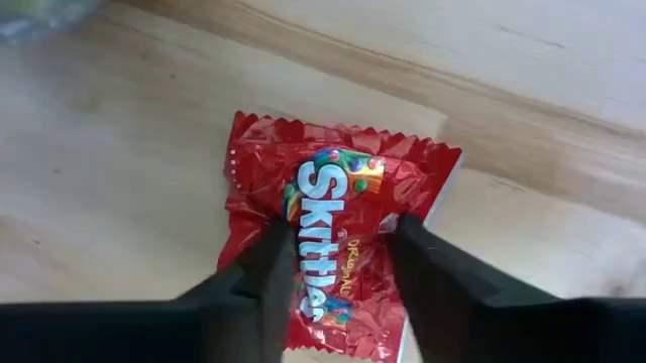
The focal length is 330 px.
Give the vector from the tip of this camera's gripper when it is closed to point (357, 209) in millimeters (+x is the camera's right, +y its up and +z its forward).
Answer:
(0, 10, -10)

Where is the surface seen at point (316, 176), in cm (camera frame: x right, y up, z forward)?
(-0.1, 0.1, 9.7)

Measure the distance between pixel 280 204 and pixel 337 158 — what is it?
23mm

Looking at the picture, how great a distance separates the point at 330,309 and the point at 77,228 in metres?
0.10

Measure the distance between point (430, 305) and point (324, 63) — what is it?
73mm

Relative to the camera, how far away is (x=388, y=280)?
10.4 cm

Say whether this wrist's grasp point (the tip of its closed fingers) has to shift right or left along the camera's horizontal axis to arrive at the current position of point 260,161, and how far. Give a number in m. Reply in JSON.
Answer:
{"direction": "left", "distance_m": 0.029}

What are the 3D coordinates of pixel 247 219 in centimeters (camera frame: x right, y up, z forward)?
(-2.4, -1.3, 10.5)

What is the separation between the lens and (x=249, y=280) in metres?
0.07

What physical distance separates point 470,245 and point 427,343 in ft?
0.14

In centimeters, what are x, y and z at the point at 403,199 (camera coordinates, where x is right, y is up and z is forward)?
(2.5, -0.6, 9.9)

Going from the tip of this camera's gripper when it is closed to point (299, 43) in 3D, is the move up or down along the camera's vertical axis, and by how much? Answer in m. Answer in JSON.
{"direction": "up", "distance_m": 0.059}

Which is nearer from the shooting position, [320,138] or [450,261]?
[450,261]

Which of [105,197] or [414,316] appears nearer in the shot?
[414,316]

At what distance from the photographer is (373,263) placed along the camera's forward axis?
0.10 metres

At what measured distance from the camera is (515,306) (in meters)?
0.05

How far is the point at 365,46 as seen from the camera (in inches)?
3.81

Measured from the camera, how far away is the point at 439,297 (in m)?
0.07

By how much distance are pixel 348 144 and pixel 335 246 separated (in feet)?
0.10

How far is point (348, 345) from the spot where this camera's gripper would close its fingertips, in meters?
0.04

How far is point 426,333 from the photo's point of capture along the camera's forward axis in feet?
0.26

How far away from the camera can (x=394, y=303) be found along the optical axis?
0.347 ft

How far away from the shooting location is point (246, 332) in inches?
2.15

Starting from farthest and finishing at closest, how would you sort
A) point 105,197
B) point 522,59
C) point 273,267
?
point 105,197 > point 522,59 > point 273,267

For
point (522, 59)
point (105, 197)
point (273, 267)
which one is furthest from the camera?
point (105, 197)
